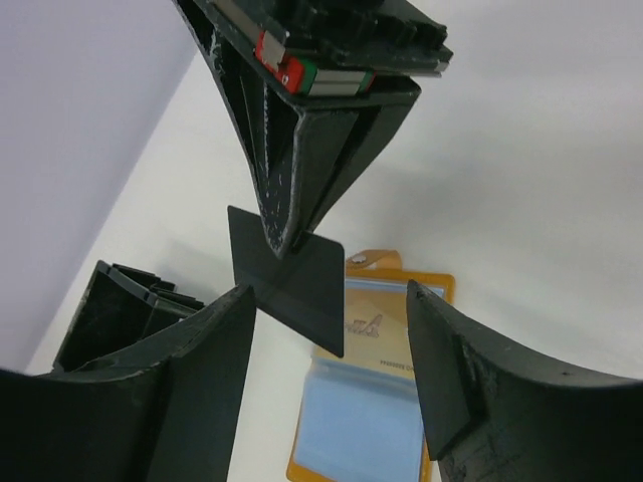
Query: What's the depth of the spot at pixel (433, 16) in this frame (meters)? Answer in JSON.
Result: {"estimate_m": 0.339}
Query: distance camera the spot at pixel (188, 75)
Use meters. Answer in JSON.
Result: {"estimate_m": 0.618}
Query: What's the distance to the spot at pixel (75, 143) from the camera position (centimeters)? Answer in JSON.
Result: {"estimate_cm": 57.7}
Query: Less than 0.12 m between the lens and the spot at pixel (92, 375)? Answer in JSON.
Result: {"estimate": true}
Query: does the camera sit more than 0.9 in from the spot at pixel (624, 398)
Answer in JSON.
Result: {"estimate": true}
